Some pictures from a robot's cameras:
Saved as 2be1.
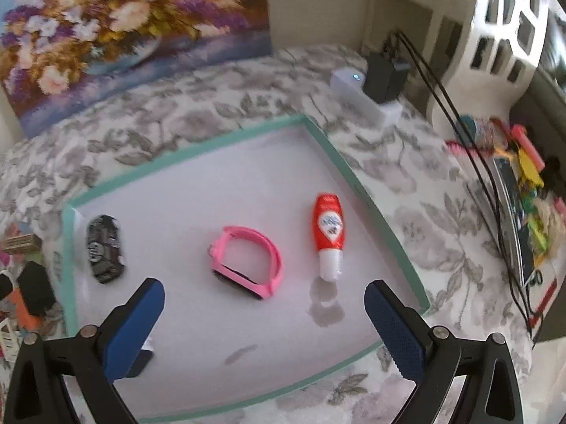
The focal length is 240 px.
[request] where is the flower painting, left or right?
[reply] left
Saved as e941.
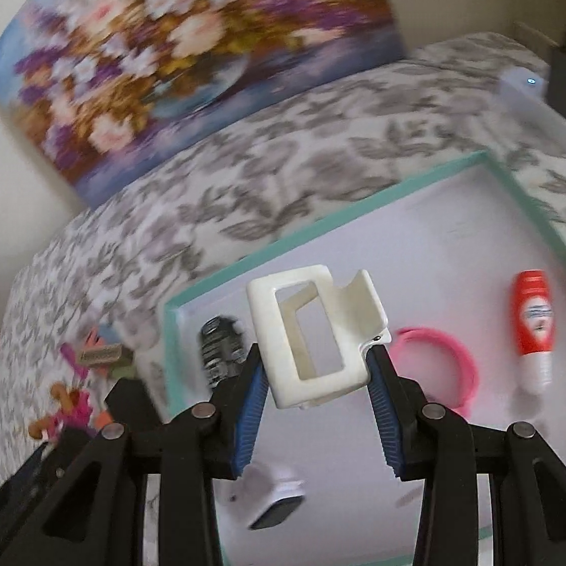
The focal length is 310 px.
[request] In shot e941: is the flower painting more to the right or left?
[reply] left
